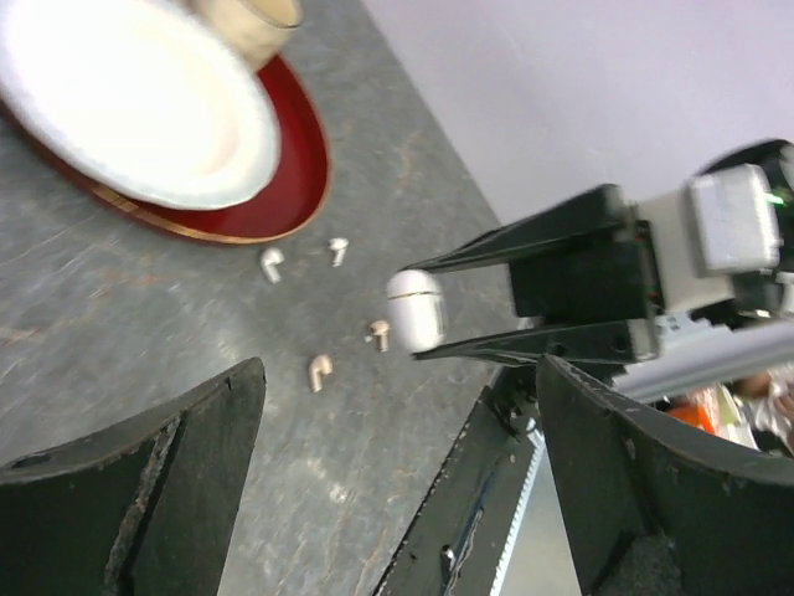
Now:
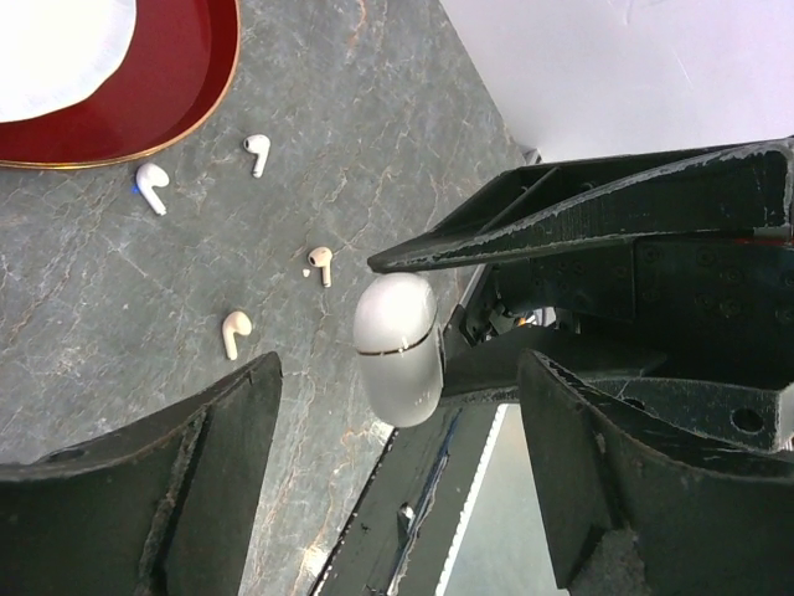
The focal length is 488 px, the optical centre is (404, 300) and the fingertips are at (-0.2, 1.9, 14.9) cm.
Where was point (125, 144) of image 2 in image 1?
[258, 234]
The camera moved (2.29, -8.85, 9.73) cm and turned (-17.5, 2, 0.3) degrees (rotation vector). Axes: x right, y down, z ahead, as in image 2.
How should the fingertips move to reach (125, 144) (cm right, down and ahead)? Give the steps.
Same point in image 1: (258, 234)
Lens distortion: small
Corrected for the turn = (258, 234) rotated by (17.5, -2, -0.3) degrees = (223, 69)
Shift in x = 223 - 125 = 98 px
Pixels from centre = 223 - 404 = -181 px
Depth = (focal length * move right - pixels from centre * move ahead) / shift = (488 * 2.29 - (-181) * 9.73) / 98 = (1117.52 - (-1761.13)) / 98 = 2878.65 / 98 = 29.4 cm
Right of the camera ~ -17.0 cm
Down from the camera ~ -9.5 cm
Offset = (right, down, depth) - fingertips = (-17.0, -9.5, 29.4) - (-0.2, 1.9, 14.9) = (-16.8, -11.4, 14.5) cm
Between the fingers? no
